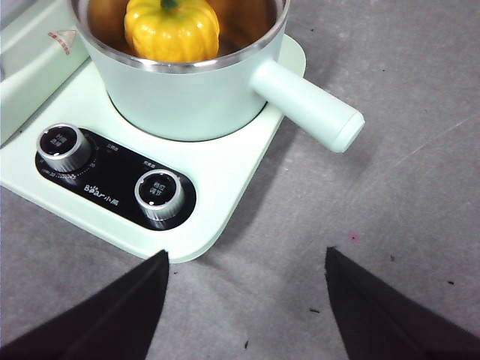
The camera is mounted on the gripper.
Looking at this frame, how far are the fingertips from the pumpkin seen at (172, 28)?
Approximately 22.3 centimetres.
